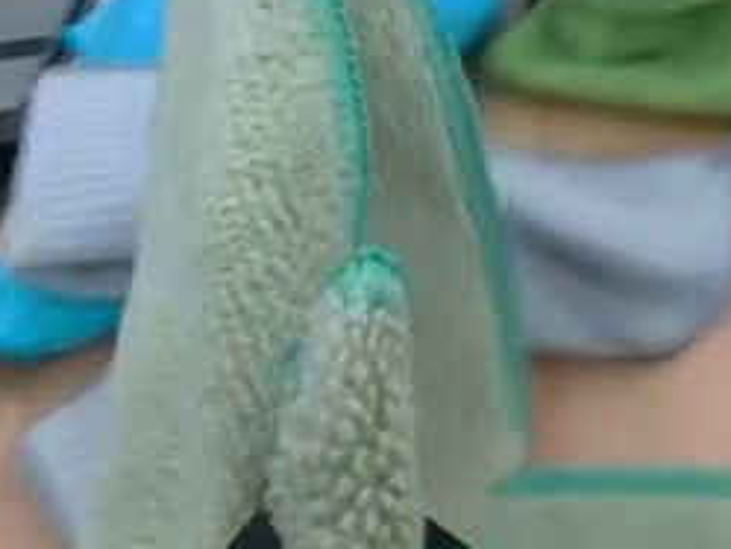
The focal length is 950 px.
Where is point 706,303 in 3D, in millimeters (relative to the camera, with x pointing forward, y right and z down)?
(317, 105, 10)

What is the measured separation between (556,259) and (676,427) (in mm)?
62

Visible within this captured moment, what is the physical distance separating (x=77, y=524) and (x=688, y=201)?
0.743 ft

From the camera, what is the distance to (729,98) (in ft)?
1.20

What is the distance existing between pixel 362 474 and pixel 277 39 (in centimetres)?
6.6

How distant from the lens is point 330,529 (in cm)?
8.0

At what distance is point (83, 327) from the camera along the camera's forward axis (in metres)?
0.34

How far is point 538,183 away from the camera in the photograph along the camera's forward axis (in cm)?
32.2

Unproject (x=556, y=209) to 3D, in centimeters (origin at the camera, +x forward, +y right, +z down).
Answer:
(31.3, 5.8, -2.0)

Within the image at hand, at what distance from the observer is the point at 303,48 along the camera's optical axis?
4.94 inches

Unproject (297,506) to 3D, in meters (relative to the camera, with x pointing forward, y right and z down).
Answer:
(0.083, -0.006, 0.021)

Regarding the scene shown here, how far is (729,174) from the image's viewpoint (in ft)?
1.15

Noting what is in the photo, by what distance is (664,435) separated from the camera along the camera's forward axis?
29.3cm

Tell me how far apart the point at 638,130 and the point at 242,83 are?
28.2 centimetres

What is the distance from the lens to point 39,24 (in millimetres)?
2149

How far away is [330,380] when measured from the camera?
8.6 centimetres

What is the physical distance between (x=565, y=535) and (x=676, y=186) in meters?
0.14

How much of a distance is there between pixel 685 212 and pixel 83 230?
0.20 meters
